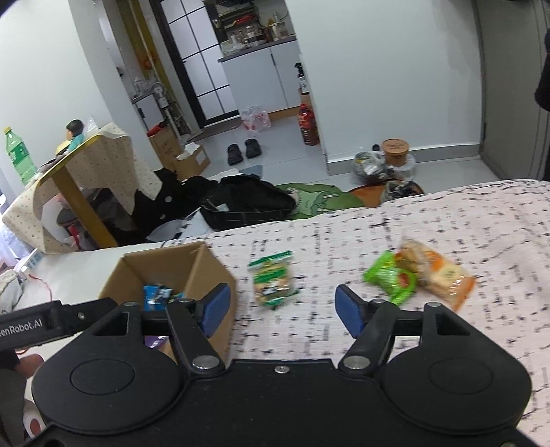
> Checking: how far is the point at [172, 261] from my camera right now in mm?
approximately 306 millimetres
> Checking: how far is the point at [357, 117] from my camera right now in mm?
approximately 1172 millimetres
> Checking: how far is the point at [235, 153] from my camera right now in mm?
approximately 1806 millimetres
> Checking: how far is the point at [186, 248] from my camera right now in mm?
approximately 289 millimetres
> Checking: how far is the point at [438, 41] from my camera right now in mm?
approximately 791 millimetres
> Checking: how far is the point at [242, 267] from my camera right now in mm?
approximately 373 millimetres
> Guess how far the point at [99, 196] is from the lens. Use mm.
approximately 1132 millimetres
